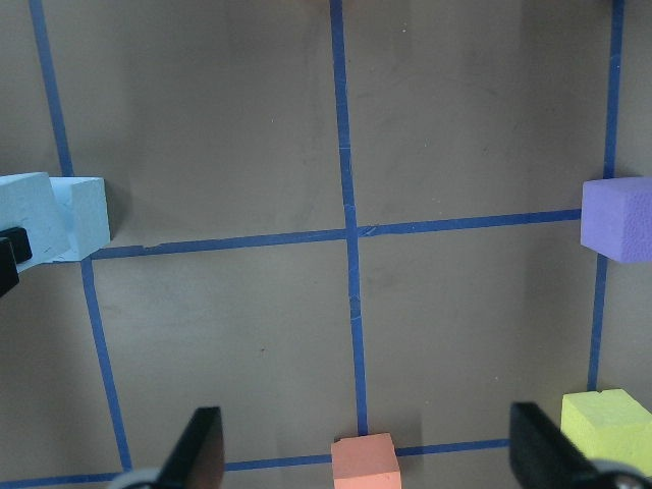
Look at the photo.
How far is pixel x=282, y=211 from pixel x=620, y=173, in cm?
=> 30.9
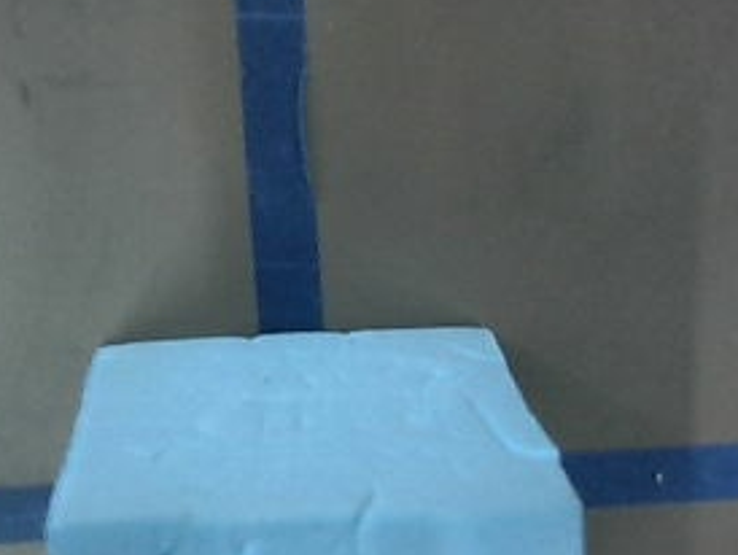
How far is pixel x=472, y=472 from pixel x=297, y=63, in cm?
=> 6.7
